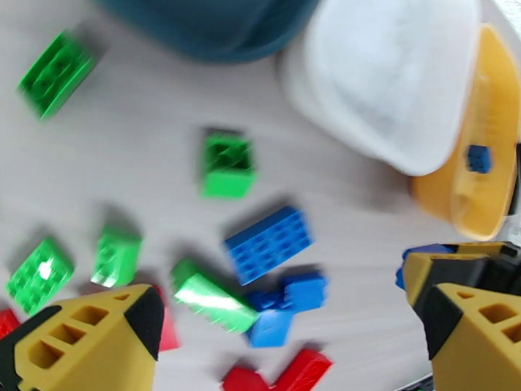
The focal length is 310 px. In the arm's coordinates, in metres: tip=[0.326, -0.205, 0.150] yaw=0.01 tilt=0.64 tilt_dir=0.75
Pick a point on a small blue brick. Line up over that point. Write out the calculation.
Small blue brick: at (266, 244)
Spot straight below the gripper: (190, 221)
Error right in the image ≈ 0.050 m
Error up in the image ≈ -0.018 m
Image right, in the arm's axes = (cos(yaw), sin(yaw)) = (cos(0.01), sin(0.01)) = (1.000, 0.010)
Image up, in the arm's axes = (-sin(yaw), cos(yaw)) = (-0.010, 1.000)
Move = error right · image right + error up · image up = 0.050 · (1.000, 0.010) + (-0.018) · (-0.010, 1.000) = (0.050, -0.017) m
Goal = tip + move = (0.326, -0.205) + (0.050, -0.017) = (0.376, -0.222) m
Length of the move = √(0.050² + (-0.017)²) = 0.053 m
Lined up already (within 0.02 m)? 0.053 ≥ 0.02, so no
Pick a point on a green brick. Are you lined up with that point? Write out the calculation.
Green brick: at (197, 291)
Spot straight below the gripper: (190, 221)
Error right in the image ≈ -0.006 m, ignoring height (the point only appears right of the landing spot because of the viewpoint)
Error up in the image ≈ -0.042 m
Image right, in the arm's axes = (cos(yaw), sin(yaw)) = (cos(0.01), sin(0.01)) = (1.000, 0.010)
Image up, in the arm's axes = (-sin(yaw), cos(yaw)) = (-0.010, 1.000)
Move = error right · image right + error up · image up = -0.006 · (1.000, 0.010) + (-0.042) · (-0.010, 1.000) = (-0.006, -0.042) m
Goal = tip + move = (0.326, -0.205) + (-0.006, -0.042) = (0.320, -0.247) m
Length of the move = √((-0.006)² + (-0.042)²) = 0.042 m
Lined up (within 0.02 m)? 0.042 ≥ 0.02, so no
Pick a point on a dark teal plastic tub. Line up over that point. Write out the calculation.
Dark teal plastic tub: at (217, 4)
Spot straight below the gripper: (190, 221)
Error right in the image ≈ 0.015 m
Error up in the image ≈ 0.159 m
Image right, in the arm's axes = (cos(yaw), sin(yaw)) = (cos(0.01), sin(0.01)) = (1.000, 0.010)
Image up, in the arm's axes = (-sin(yaw), cos(yaw)) = (-0.010, 1.000)
Move = error right · image right + error up · image up = 0.015 · (1.000, 0.010) + 0.159 · (-0.010, 1.000) = (0.013, 0.159) m
Goal = tip + move = (0.326, -0.205) + (0.013, 0.159) = (0.339, -0.046) m
Length of the move = √(0.013² + 0.159²) = 0.160 m
Lined up already (within 0.02 m)? 0.160 ≥ 0.02, so no
